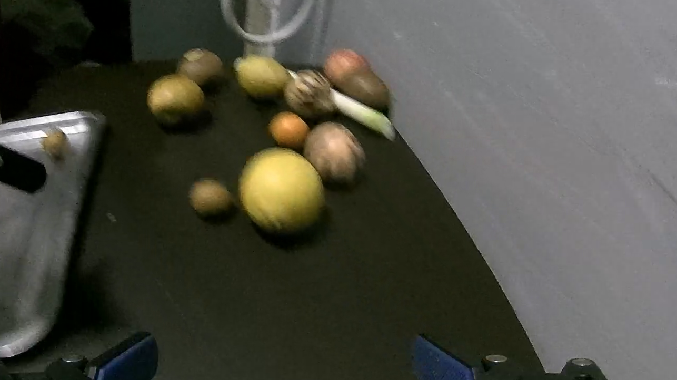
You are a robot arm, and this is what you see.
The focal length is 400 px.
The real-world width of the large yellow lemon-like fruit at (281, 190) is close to 5.6cm.
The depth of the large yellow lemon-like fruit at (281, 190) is 25.2cm.
